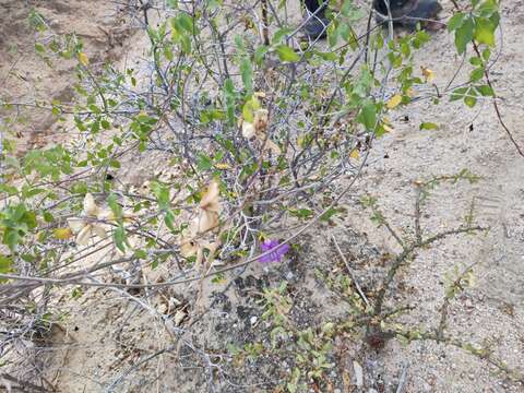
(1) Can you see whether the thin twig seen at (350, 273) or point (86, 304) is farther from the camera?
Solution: point (86, 304)
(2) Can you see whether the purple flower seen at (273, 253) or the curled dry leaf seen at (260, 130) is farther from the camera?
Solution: purple flower
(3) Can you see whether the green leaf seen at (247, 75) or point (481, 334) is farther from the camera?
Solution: point (481, 334)
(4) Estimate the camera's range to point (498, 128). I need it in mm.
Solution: 976
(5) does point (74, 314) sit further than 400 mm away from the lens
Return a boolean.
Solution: true
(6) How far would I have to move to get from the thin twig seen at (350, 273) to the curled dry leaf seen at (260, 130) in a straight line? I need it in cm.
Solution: 37.9
